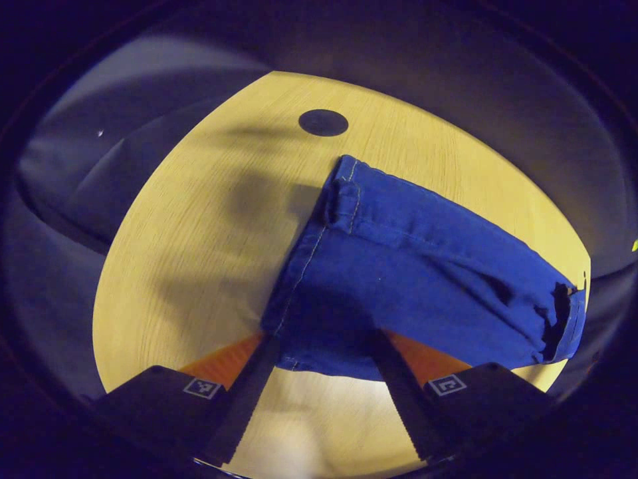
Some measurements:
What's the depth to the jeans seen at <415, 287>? 6.4in.
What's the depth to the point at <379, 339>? 5.4in.
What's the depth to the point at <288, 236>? 6.9in.
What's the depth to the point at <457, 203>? 7.3in.
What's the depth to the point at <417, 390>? 2.5in.
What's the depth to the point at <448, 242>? 6.6in.
